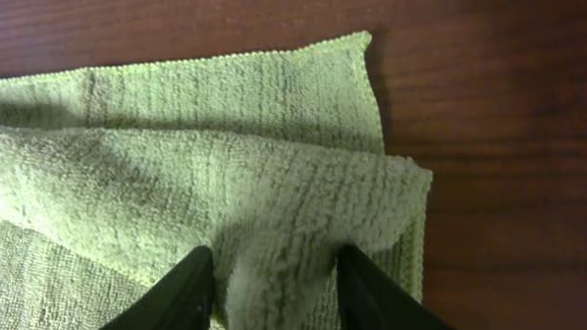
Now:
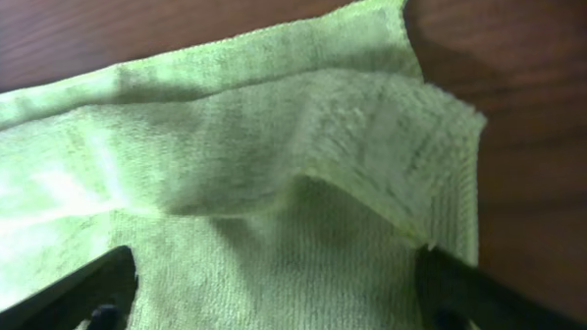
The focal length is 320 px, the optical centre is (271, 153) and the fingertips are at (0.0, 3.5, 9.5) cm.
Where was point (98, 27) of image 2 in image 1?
[77, 28]
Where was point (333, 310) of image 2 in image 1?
out of view
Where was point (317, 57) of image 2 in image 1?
[286, 87]
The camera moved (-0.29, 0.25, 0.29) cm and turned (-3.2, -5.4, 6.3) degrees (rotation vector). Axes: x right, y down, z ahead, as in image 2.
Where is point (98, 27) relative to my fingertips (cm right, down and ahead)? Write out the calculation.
Match in image 1: (77, 28)
Lens distortion: small
With the camera's turn undone = (77, 28) rotated by (3.2, 5.4, -6.3) degrees = (100, 34)
Parallax in y = 34 − 27 = 7 px, too small to triangulate
Depth ≈ 17.2 cm
Right of the camera = (x − centre x) × depth ÷ focal length = (98 − 271) × 17.2 ÷ 320 = -9.3 cm
Down from the camera = (y − centre y) × depth ÷ focal length = (27 − 153) × 17.2 ÷ 320 = -6.8 cm
From the fingertips = (right, down, depth) − fingertips = (-9.3, -6.8, 17.2) − (0.0, 3.5, 9.5) = (-9.3, -10.3, 7.7) cm
Between the fingers? no
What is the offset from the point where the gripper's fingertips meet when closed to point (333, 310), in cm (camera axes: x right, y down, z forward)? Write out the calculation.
Match in image 1: out of view, so can't triangulate
Depth ≈ 10.1 cm
Right of the camera = (x − centre x) × depth ÷ focal length = (333 − 271) × 10.1 ÷ 320 = 2.0 cm
Down from the camera = (y − centre y) × depth ÷ focal length = (310 − 153) × 10.1 ÷ 320 = 5.0 cm
From the fingertips = (right, down, depth) − fingertips = (2.0, 5.0, 10.1) − (0.0, 3.5, 9.5) = (2.0, 1.5, 0.6) cm
Between the fingers? maybe
